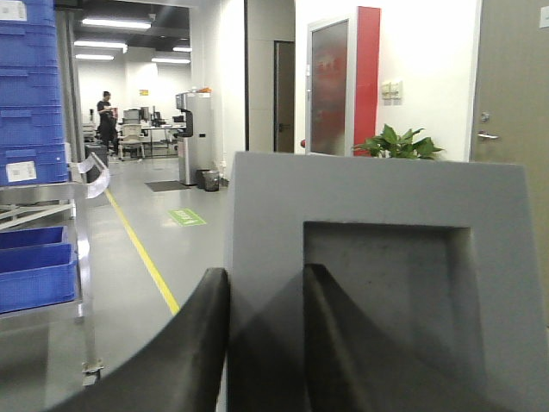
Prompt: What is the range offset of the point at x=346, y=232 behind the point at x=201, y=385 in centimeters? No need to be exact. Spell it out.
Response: Six centimetres

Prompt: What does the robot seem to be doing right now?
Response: Possibly handling a grey object indoors

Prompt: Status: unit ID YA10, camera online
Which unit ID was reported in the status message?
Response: YA10

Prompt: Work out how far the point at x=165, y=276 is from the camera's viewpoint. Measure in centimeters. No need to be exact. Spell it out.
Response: Two hundred eighty-six centimetres

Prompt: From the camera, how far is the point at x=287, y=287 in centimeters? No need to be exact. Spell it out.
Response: Twelve centimetres

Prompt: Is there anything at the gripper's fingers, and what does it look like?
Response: A grey, frame-like object

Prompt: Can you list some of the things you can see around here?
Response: Blue crates, a plant, a door, a person, a yellow floor line, a grey object

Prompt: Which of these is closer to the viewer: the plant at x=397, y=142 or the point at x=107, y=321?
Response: The point at x=107, y=321

